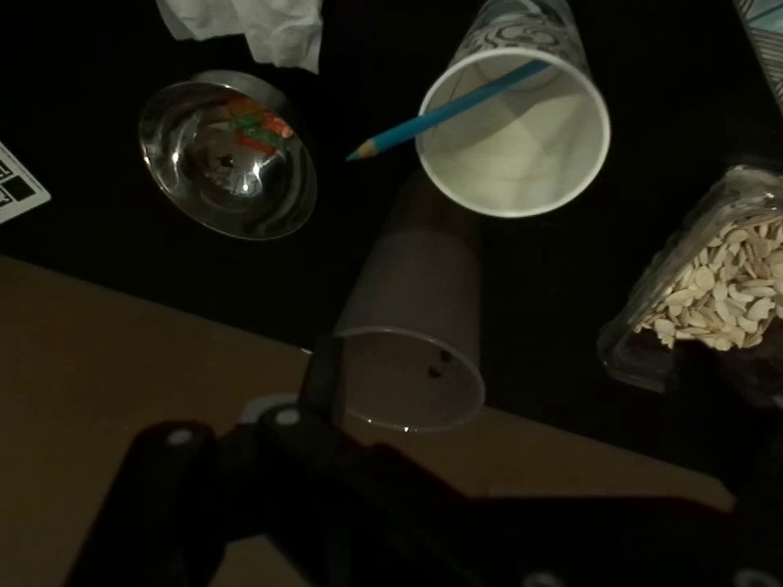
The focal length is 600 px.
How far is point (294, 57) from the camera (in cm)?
38.6
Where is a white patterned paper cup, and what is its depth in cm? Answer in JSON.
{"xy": [541, 166], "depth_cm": 31.6}
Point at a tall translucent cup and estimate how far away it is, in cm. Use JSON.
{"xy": [426, 302], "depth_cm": 32.2}
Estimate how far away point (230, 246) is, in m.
0.538
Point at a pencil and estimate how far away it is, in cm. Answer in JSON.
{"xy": [447, 112], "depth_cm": 27.9}
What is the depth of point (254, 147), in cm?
43.2
